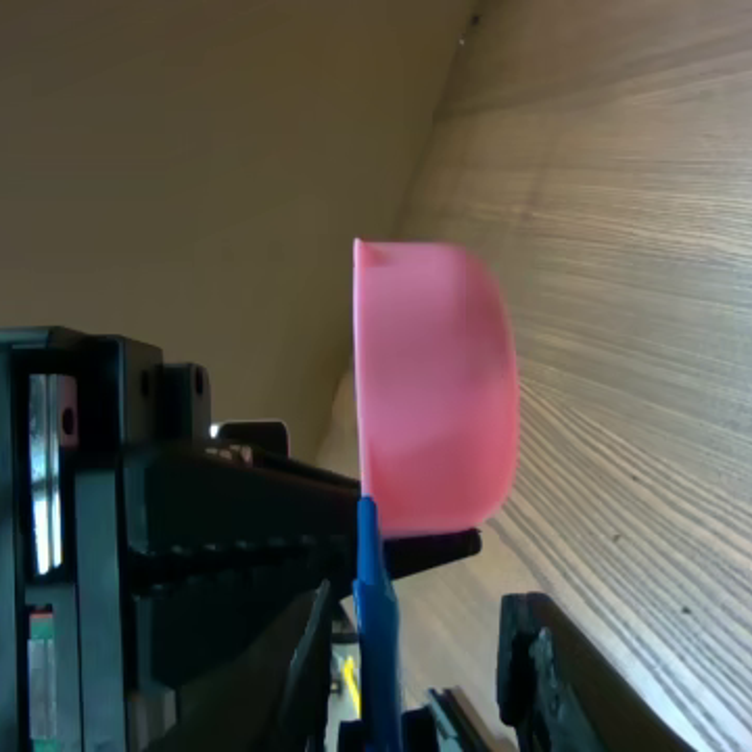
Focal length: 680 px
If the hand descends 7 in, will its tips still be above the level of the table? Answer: Yes
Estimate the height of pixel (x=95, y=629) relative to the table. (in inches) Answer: 12 in
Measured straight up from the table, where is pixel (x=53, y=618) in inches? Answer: 12 in
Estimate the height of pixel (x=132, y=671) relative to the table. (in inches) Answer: 11 in
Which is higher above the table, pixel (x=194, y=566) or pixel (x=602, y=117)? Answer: Pixel (x=194, y=566)
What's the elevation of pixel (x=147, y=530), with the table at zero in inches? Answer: 12 in
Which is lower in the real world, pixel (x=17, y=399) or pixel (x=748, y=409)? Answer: Pixel (x=748, y=409)
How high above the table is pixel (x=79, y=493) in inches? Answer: 12 in
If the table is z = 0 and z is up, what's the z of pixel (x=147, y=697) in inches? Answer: 11 in
